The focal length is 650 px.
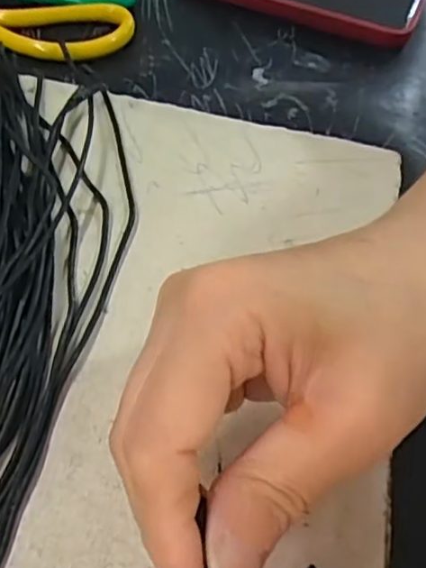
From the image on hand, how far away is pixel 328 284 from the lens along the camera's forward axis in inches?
6.48

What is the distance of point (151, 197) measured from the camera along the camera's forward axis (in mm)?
302

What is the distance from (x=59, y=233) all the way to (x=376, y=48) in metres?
0.268

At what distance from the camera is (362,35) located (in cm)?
43.6

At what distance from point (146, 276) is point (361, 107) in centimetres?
19.3

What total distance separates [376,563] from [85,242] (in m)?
0.166

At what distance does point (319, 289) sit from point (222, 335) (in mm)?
28

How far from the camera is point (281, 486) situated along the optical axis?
0.159 m

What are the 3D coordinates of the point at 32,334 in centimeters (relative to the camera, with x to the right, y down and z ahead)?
(-7.0, 2.0, 24.8)

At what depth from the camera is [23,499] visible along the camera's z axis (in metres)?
0.213

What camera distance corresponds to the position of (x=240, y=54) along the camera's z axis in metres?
0.422

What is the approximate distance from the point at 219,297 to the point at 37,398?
0.352 feet

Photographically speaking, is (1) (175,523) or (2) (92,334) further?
(2) (92,334)

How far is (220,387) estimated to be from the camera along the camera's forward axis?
0.502 feet

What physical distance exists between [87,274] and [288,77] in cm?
20.6

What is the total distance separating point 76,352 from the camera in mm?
249

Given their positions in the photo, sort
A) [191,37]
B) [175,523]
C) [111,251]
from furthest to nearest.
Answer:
[191,37], [111,251], [175,523]

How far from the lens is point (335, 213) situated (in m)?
0.312

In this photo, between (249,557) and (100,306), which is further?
(100,306)

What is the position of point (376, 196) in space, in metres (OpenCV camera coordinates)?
(0.078, -0.042, 0.320)

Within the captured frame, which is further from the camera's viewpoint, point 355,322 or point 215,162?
point 215,162

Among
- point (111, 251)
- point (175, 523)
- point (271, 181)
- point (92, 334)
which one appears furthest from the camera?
point (271, 181)

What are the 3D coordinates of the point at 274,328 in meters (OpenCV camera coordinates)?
(0.014, 0.011, 0.159)
